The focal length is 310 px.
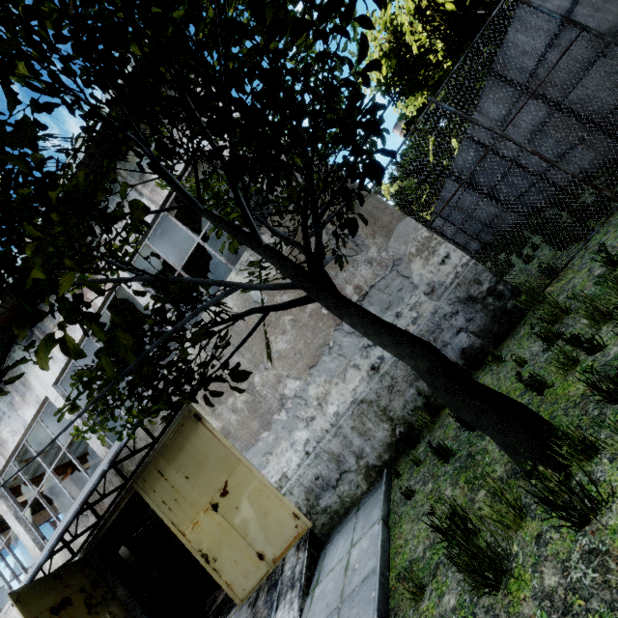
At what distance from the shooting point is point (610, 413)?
2613mm

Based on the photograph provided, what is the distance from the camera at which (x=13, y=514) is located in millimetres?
9250

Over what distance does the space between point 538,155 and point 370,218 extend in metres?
3.22

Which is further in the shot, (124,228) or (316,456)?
(316,456)

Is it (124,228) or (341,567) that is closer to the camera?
(124,228)

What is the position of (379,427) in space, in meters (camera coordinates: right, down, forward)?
(1.47, 2.44, 6.38)

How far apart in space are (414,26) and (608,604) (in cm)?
1075

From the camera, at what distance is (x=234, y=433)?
23.8ft

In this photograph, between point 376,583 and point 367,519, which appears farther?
point 367,519

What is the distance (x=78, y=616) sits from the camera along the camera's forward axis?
684cm

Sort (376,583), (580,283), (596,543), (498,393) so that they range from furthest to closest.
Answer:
1. (580,283)
2. (376,583)
3. (498,393)
4. (596,543)

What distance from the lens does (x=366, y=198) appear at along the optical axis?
6.44 m

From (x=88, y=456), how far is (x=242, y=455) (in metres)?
11.5

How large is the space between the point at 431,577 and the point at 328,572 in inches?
121

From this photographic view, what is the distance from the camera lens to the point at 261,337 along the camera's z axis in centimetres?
708

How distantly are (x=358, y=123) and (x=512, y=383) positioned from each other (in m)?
4.00

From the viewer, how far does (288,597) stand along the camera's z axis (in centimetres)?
572

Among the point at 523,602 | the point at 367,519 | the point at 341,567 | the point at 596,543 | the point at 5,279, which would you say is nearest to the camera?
the point at 596,543

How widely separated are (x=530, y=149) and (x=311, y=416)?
22.3 ft

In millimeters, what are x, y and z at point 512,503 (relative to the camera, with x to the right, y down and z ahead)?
(1884, 1803, 2863)

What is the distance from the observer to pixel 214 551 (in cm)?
738

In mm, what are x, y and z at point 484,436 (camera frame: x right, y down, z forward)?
(2309, 1685, 4070)

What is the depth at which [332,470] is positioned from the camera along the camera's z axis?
262 inches
